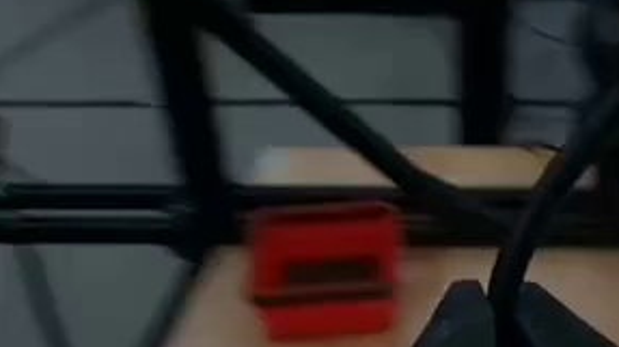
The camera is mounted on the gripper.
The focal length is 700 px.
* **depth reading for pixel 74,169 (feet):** 8.7
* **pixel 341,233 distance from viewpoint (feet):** 2.0
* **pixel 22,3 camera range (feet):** 14.8
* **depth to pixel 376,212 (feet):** 1.9
